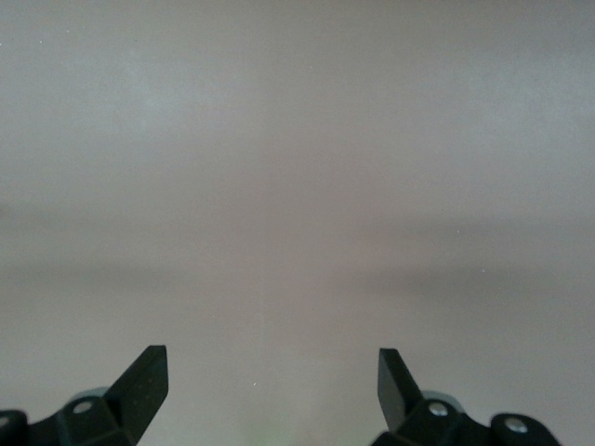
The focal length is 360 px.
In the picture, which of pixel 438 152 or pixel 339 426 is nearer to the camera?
pixel 438 152

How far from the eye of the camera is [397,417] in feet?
0.40

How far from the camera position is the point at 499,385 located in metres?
0.60

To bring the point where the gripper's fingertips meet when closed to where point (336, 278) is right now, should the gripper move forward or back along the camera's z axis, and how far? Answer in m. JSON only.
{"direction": "forward", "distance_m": 0.410}

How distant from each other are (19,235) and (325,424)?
0.60 m

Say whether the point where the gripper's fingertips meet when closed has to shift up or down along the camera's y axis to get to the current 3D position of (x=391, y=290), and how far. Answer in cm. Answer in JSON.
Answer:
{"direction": "down", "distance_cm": 4.6}

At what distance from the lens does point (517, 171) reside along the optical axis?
1.743 feet

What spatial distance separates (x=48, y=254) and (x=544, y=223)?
0.79 m

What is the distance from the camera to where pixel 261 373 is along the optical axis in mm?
613

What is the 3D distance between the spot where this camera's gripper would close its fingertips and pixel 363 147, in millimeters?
420

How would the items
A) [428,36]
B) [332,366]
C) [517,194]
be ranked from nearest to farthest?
[428,36] → [517,194] → [332,366]

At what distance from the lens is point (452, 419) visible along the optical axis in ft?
0.33

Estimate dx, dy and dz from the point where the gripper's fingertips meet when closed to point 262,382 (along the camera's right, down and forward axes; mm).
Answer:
(-53, 212, 452)

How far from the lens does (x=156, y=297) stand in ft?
1.94

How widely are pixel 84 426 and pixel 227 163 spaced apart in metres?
0.47

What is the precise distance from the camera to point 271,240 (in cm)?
56.4

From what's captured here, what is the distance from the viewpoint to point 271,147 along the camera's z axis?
1.754 ft

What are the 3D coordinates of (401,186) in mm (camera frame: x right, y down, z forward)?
(152, -57, 541)

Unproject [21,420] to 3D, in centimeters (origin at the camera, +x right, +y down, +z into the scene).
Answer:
(-9.0, 6.3, 11.5)

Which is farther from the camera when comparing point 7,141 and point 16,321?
point 16,321

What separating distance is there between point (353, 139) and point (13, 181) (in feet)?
1.75

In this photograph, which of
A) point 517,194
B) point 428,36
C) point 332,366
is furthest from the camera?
point 332,366

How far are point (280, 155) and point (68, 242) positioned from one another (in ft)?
1.22

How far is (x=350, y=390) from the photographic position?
613 mm

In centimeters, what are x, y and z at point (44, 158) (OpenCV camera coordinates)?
(-39.4, -10.2, 54.9)

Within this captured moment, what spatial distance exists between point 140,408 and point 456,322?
1.835ft
